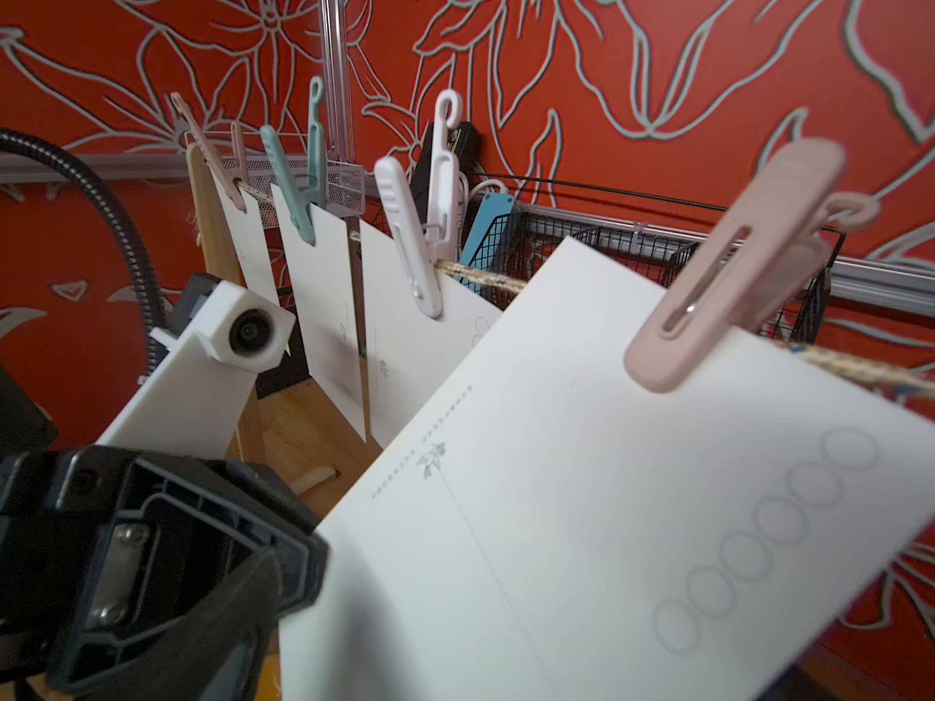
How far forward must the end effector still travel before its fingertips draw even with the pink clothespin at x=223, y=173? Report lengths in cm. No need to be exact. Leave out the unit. 26
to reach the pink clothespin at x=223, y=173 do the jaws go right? No
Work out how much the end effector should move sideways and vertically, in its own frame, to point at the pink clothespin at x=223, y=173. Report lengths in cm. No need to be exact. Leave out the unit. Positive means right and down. -18, -6
